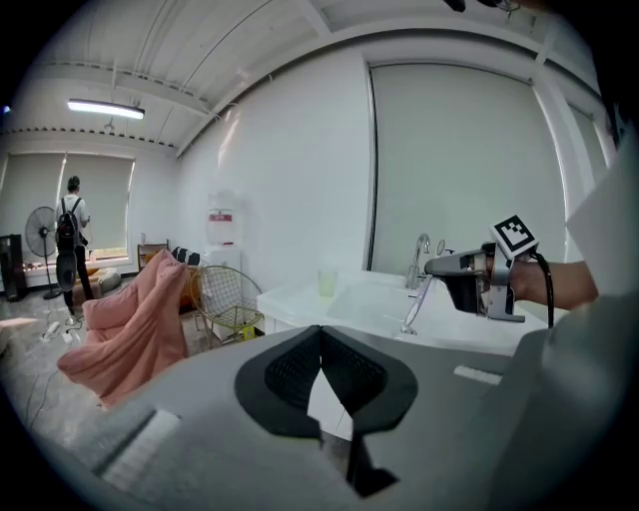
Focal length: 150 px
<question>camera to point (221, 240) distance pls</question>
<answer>approx. 115.5 centimeters</answer>
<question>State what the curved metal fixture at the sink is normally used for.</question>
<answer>It is a faucet, used for running water into the sink.</answer>
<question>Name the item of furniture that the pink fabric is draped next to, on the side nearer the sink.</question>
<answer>The pink fabric is next to a wire-frame chair.</answer>
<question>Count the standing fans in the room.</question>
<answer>One fan.</answer>
